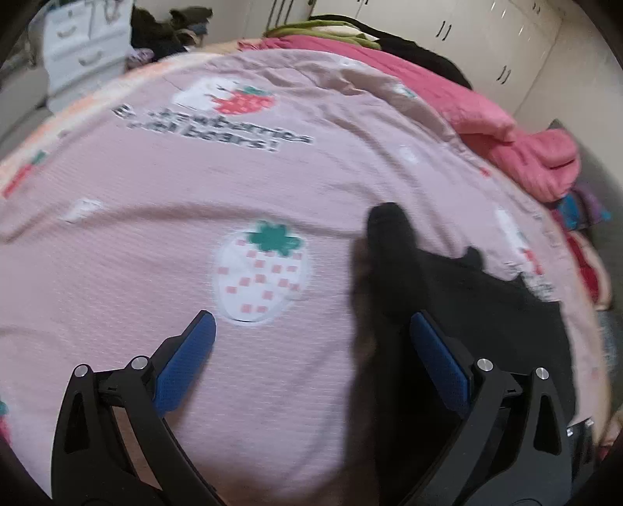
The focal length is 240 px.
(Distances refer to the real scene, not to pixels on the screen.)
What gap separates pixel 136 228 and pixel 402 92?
50.8 centimetres

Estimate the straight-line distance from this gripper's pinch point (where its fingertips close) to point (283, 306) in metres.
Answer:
0.02

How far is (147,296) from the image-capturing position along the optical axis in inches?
4.47

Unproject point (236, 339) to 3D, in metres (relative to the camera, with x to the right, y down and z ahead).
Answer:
(-0.041, 0.050, 0.120)

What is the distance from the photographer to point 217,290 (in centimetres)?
13.2

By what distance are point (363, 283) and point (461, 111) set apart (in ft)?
2.15

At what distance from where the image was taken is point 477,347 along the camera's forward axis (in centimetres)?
15.5

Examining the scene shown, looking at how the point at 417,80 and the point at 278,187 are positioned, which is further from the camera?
the point at 417,80

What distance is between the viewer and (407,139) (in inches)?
13.82

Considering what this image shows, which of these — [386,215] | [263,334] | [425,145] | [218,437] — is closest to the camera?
[218,437]

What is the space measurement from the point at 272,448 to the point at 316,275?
0.11m

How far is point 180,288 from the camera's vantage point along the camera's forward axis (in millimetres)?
125

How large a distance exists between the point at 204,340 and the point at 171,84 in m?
0.39

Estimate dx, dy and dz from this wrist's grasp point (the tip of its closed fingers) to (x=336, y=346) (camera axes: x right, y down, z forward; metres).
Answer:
(0.015, 0.024, 0.003)

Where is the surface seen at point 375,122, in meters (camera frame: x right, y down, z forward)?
(0.105, -0.203, 0.341)

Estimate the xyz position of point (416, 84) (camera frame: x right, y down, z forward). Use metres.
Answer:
(0.283, -0.441, 0.491)

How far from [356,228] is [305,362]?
115 mm

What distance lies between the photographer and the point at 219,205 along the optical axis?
0.16 m

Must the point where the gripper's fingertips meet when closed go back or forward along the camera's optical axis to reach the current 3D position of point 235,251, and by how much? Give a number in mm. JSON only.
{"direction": "forward", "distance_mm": 20}

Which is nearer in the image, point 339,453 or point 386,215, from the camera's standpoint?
point 339,453

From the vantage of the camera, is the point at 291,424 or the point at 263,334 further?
the point at 263,334

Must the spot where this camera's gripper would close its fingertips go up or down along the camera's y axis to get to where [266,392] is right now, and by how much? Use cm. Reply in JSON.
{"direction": "down", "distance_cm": 4.1}

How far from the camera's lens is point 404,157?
30.9 cm

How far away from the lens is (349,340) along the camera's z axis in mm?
139

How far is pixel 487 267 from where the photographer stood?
0.24m

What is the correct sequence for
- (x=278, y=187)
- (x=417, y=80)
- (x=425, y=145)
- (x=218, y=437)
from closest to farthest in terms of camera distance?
(x=218, y=437)
(x=278, y=187)
(x=425, y=145)
(x=417, y=80)

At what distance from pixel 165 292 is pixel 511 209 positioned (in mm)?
649
